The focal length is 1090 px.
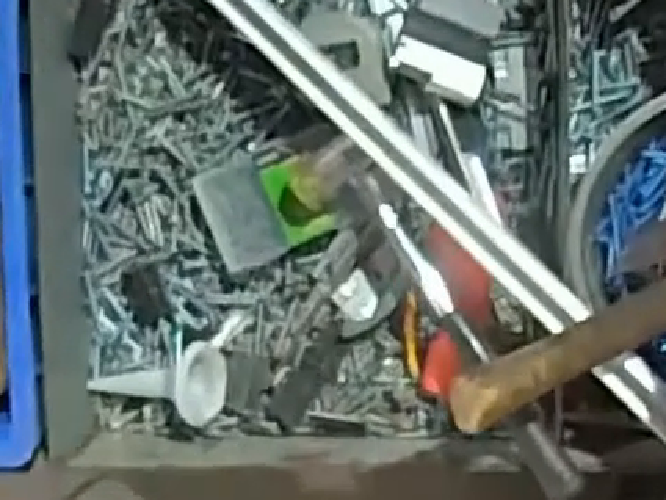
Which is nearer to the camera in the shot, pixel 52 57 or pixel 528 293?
pixel 528 293

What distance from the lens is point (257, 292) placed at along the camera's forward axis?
0.778 metres

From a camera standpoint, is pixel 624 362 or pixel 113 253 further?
pixel 113 253

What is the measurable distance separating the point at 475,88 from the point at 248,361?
24.6 cm

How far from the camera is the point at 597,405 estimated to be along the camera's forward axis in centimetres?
73.8

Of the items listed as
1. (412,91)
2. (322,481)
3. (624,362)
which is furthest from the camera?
(322,481)

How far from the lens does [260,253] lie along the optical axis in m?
0.764

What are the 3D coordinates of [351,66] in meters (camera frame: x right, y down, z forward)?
(0.012, -0.119, 0.705)

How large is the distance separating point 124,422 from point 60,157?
0.635 ft

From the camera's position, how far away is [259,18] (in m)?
0.699

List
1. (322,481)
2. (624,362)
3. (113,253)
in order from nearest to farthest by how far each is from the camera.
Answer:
(624,362), (113,253), (322,481)

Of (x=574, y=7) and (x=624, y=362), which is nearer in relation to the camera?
(x=624, y=362)

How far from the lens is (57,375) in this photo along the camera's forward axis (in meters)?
0.791

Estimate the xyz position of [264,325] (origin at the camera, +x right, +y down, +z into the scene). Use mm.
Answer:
(-47, 51, 772)

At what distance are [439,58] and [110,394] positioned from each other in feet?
1.073

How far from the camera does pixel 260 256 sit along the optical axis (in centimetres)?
76.3

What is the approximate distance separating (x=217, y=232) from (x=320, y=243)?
71mm

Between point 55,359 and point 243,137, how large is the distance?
20.0 cm

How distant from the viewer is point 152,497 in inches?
49.41

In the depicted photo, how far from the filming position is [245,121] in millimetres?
756

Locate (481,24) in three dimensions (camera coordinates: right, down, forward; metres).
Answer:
(0.099, -0.151, 0.716)

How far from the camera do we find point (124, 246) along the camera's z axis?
789mm

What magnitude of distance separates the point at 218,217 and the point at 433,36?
0.636 ft
